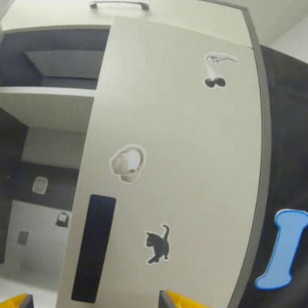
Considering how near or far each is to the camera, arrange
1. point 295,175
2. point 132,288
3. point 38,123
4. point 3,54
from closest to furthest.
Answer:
point 132,288
point 3,54
point 38,123
point 295,175

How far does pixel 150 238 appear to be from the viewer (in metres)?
0.302

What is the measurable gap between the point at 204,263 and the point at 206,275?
21 millimetres

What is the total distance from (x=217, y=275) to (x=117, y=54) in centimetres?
38.9

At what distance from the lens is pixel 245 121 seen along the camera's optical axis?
36.6 centimetres

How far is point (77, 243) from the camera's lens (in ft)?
0.922

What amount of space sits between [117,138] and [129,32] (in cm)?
21.2

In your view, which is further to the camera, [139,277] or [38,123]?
[38,123]

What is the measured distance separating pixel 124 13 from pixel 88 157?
1.149ft

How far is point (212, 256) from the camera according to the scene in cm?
31.1

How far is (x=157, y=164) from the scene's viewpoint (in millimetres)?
326

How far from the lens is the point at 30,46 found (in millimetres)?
486

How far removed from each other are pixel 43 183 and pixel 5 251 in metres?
0.247

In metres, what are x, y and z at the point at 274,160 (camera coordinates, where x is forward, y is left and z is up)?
(0.756, -0.393, -0.011)

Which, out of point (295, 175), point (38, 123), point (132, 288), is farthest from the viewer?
point (295, 175)

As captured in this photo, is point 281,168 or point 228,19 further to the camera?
point 281,168

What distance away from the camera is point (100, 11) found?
0.433 m

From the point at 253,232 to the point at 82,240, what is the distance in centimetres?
23.8

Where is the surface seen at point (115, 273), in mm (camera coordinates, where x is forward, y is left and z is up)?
(284, 44, -172)

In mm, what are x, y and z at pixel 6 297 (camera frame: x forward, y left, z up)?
(351, 276, -314)

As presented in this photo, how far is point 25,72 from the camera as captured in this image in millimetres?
550

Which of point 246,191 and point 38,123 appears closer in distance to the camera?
point 246,191

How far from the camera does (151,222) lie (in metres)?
0.307
